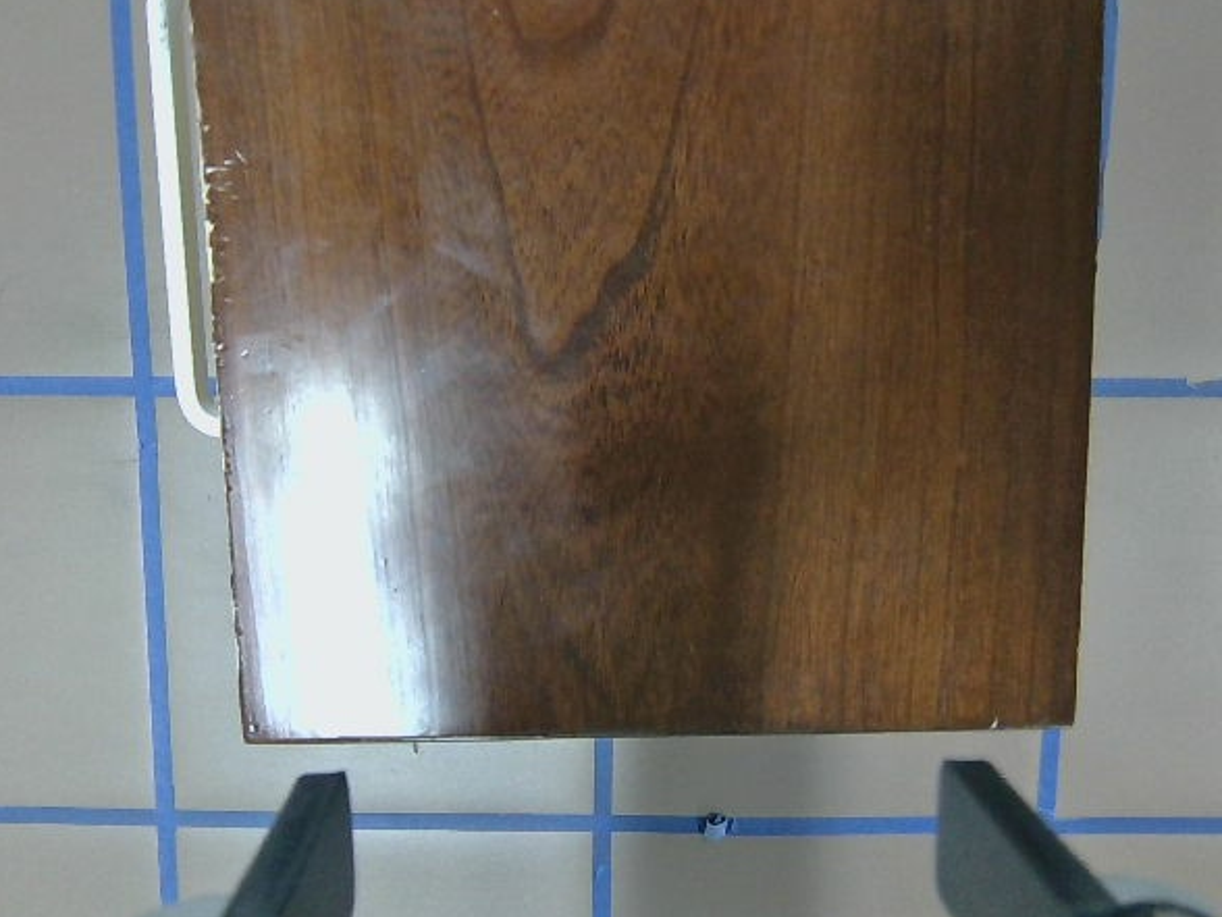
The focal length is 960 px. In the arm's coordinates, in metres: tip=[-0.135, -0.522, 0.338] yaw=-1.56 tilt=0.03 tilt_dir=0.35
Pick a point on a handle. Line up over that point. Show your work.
Handle: pixel (186, 236)
Spot straight below the gripper: (611, 595)
Gap right in the image: about -0.145 m
Gap up in the image: about 0.117 m
Image right, in the arm's axes = (cos(yaw), sin(yaw)) = (cos(-1.56), sin(-1.56)) = (0.011, -1.000)
Image up, in the arm's axes = (-sin(yaw), cos(yaw)) = (1.000, 0.011)
Move = gap right * image right + gap up * image up = -0.145 * (0.011, -1.000) + 0.117 * (1.000, 0.011) = (0.115, 0.146) m
New position = tip + move = (-0.135, -0.522) + (0.115, 0.146) = (-0.020, -0.376) m
Length of the move = sqrt(0.115^2 + 0.146^2) = 0.186 m
Lined up before moving (within 0.02 m)? 0.186 >= 0.02, so no
